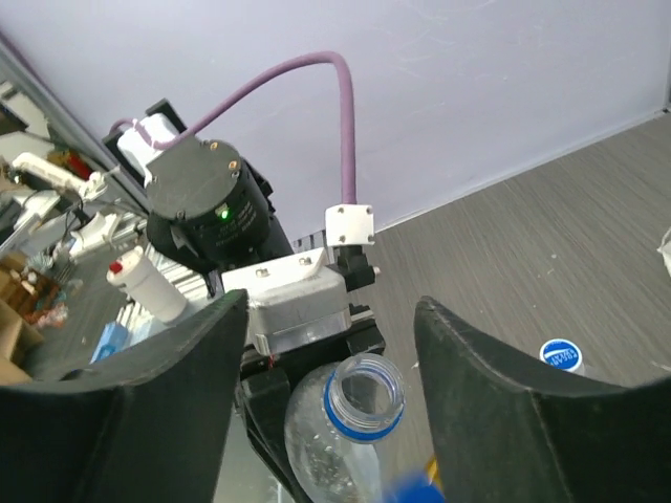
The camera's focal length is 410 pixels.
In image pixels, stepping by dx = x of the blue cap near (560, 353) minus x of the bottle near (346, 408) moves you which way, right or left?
right
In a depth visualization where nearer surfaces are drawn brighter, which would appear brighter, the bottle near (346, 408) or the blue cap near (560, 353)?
the bottle
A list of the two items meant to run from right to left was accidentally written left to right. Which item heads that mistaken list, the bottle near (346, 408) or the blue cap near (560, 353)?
the bottle
